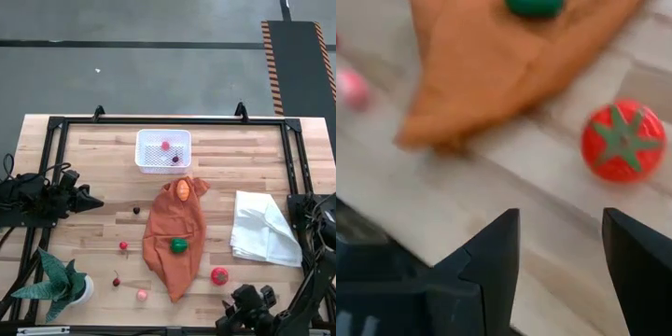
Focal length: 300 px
> What's the left-right and up-down distance between where the gripper is pointing and the tomato at pixel 622,139? In centimeters, please.
Approximately 4.1 cm right and 0.8 cm up.
> How much more forward travel do the fingers need to be level with the tomato at pixel 622,139? In centimeters, please.
8.1 cm or so.
